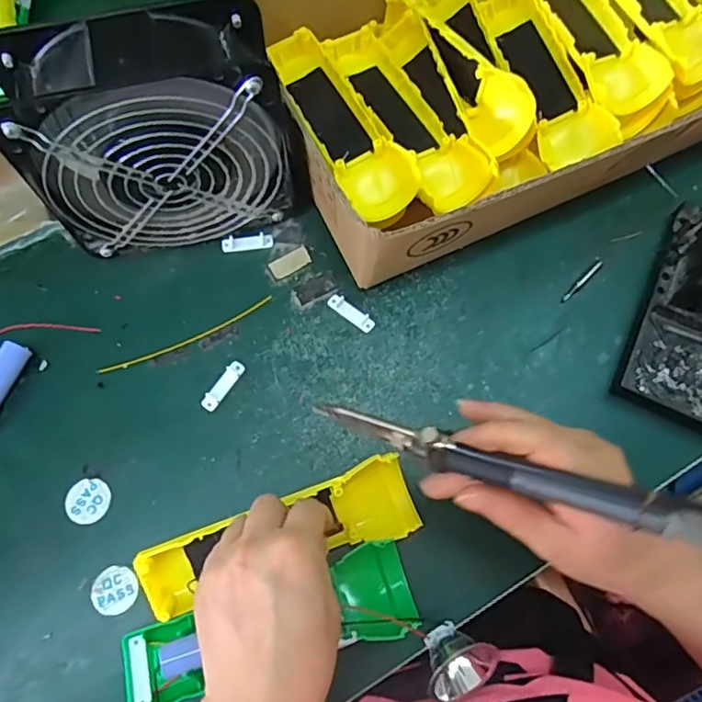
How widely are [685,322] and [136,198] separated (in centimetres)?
37.5

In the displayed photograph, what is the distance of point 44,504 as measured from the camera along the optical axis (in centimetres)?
35.4

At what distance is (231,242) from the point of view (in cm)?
41.8

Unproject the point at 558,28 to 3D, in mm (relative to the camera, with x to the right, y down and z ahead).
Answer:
(152, -236, 413)

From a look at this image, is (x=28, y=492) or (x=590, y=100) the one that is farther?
(x=590, y=100)

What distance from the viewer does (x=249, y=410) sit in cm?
38.0

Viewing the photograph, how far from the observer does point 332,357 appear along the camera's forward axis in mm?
392

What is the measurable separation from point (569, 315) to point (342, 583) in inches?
9.49

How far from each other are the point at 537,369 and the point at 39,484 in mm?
337

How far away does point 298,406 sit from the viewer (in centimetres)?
38.1

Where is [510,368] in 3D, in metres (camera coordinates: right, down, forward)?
(0.111, 0.012, 0.392)

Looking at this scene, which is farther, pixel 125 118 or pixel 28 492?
pixel 28 492

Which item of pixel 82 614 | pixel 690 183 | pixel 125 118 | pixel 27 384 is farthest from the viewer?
pixel 690 183

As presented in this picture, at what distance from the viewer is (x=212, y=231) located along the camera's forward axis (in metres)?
0.407

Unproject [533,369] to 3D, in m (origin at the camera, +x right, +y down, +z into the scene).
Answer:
(0.126, 0.013, 0.391)

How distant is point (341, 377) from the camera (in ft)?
1.273

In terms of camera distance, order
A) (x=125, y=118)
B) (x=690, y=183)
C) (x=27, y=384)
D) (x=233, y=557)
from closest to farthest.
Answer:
(x=233, y=557)
(x=125, y=118)
(x=27, y=384)
(x=690, y=183)

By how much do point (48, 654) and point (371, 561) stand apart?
19.5cm

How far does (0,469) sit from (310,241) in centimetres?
25.8

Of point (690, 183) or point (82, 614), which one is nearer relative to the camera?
point (82, 614)

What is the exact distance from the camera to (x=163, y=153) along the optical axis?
0.328 meters

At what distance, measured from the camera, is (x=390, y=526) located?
0.345 metres

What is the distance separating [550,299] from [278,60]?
0.887ft
